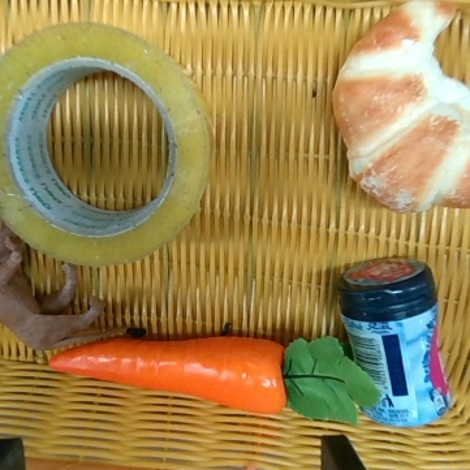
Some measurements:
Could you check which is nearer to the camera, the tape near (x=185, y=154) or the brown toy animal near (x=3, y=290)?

Closer: the tape

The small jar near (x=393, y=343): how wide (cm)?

Around 4.1 cm across.

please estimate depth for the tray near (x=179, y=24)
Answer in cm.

25.9 cm, roughly.

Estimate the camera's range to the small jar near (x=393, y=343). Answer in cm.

Somewhere near 24.7 cm.

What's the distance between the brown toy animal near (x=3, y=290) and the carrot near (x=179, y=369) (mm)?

Looks like 107 mm.

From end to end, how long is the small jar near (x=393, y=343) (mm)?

Maybe 87 mm.

